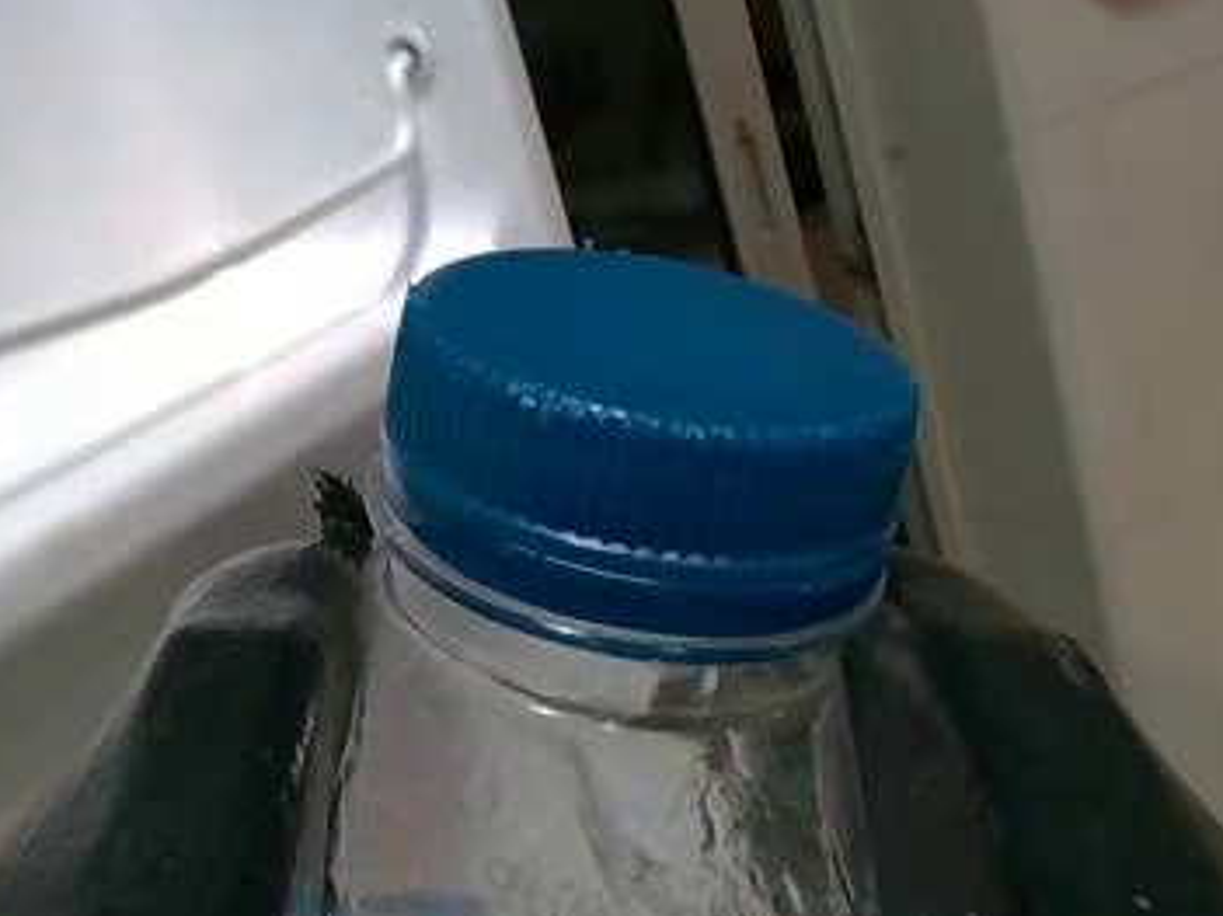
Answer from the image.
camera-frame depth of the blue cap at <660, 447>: 6.8 centimeters
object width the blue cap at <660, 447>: 2.8 centimeters
